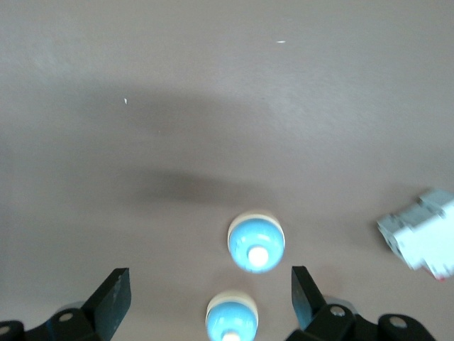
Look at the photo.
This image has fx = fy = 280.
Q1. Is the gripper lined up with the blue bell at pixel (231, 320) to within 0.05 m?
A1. No

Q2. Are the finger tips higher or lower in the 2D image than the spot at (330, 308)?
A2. Higher

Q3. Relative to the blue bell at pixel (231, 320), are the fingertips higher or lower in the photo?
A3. Higher

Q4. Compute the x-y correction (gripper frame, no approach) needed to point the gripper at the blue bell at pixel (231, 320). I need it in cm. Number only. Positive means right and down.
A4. [1.5, 12.2]

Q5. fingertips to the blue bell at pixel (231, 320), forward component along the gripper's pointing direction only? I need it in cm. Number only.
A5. 12.8

